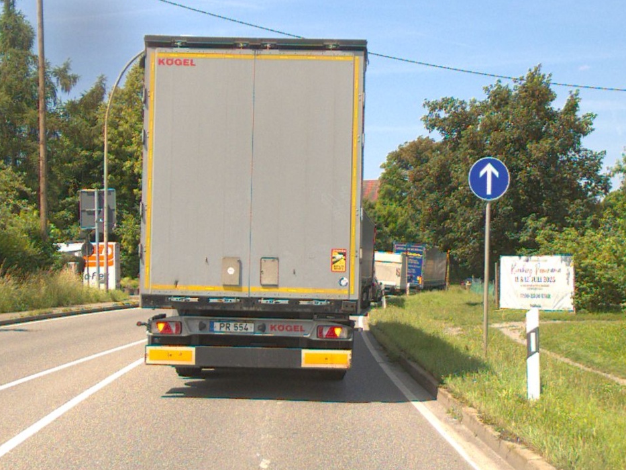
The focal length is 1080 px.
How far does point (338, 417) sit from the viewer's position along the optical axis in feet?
37.3

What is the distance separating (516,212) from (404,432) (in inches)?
1273

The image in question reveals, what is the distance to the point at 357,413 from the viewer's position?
38.3 ft

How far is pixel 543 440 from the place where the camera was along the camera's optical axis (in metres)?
8.24

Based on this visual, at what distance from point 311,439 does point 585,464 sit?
291 centimetres

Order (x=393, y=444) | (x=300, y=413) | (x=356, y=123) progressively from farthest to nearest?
1. (x=356, y=123)
2. (x=300, y=413)
3. (x=393, y=444)

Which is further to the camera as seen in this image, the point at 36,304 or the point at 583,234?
the point at 583,234

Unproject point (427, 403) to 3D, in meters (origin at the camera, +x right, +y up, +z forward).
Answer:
(1.32, -1.85, 12.47)

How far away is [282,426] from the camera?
10.3m

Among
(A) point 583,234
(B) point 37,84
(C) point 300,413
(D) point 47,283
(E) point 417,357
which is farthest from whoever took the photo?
(B) point 37,84

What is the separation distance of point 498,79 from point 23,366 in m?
31.0

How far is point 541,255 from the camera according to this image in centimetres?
3700

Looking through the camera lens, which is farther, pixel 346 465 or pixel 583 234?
pixel 583 234

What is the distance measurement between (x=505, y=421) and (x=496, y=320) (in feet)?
81.8

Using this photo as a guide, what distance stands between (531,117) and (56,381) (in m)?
30.0

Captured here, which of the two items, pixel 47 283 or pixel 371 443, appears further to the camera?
pixel 47 283

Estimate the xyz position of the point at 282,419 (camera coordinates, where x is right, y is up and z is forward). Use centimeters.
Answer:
(-31, -176, 1082)

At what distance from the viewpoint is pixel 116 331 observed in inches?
960

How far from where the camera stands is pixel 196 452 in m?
8.80

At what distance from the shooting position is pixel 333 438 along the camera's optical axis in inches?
385

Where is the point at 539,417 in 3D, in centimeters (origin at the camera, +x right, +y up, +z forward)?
(204, -157, 980)

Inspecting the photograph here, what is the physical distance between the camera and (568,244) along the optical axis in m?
35.8

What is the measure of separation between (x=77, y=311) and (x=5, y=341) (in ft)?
35.6
